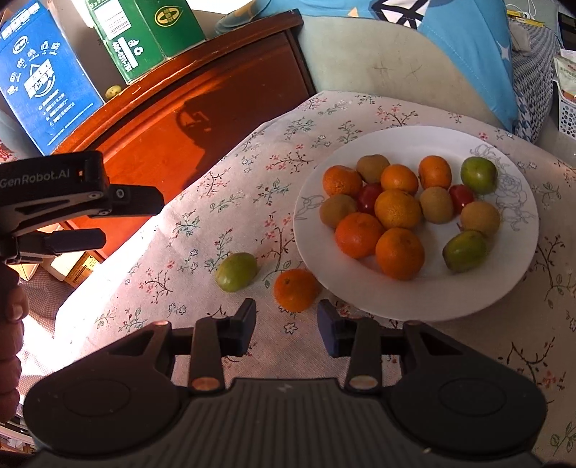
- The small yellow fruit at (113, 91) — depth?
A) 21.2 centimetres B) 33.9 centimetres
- B
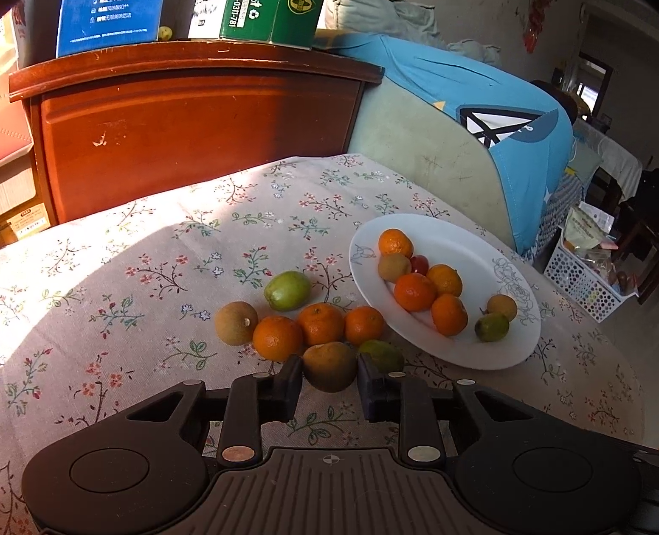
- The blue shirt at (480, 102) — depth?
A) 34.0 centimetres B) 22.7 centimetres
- A
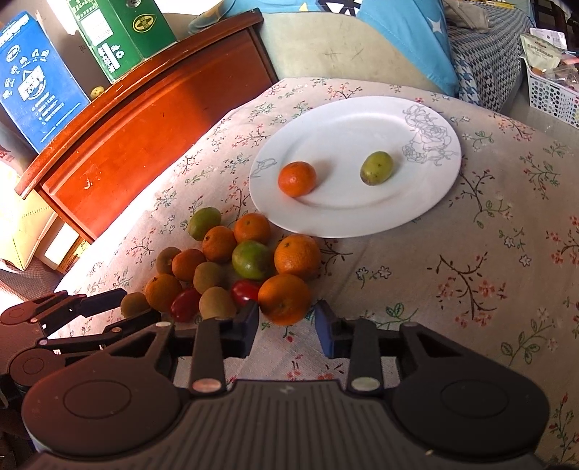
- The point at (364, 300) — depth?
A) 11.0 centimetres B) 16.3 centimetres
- B
